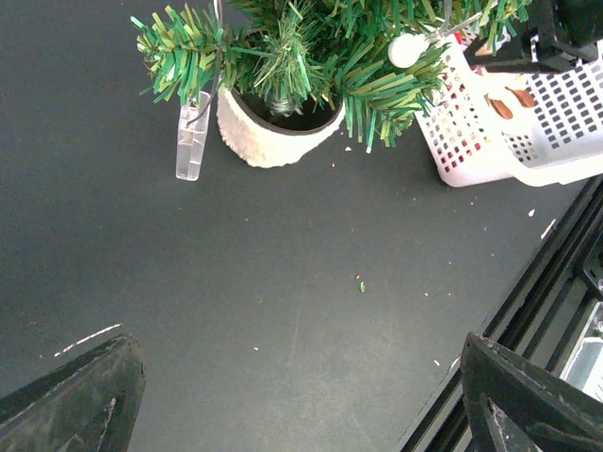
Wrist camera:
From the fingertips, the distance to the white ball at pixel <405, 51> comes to 15.0 cm.
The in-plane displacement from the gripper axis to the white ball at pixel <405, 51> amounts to 4.7 cm right and 7.2 cm up.
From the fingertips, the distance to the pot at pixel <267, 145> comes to 21.6 cm.
